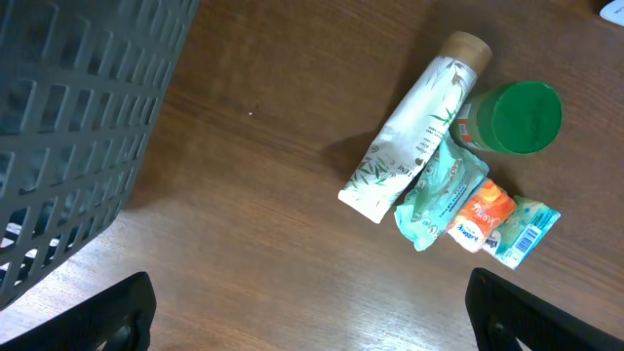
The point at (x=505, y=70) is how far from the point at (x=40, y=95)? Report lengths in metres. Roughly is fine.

~0.41 m

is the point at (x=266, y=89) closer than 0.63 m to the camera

yes

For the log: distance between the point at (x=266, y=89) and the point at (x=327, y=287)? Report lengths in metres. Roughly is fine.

~0.25 m

